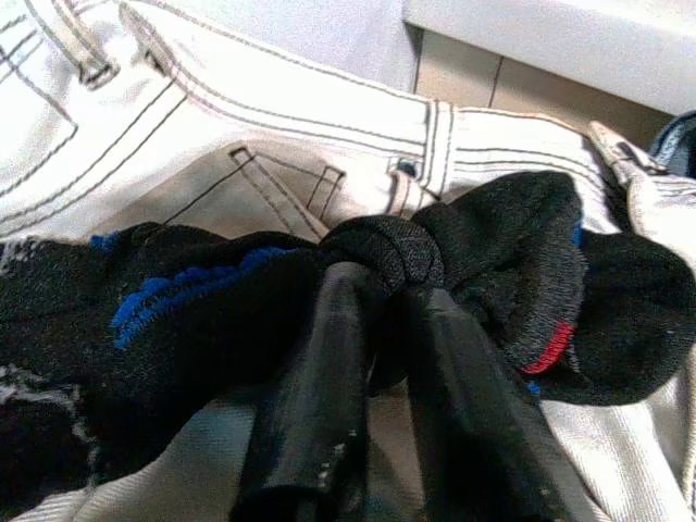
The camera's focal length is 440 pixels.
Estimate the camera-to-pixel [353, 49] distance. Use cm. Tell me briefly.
Pixel [353, 49] appears at a camera distance of 27.3 centimetres.
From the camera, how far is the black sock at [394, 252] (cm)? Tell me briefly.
From where the picture was taken, the black sock at [394, 252] is about 10.0 centimetres away.
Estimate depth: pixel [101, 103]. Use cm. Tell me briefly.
From the lens, pixel [101, 103] is about 12.3 centimetres away.
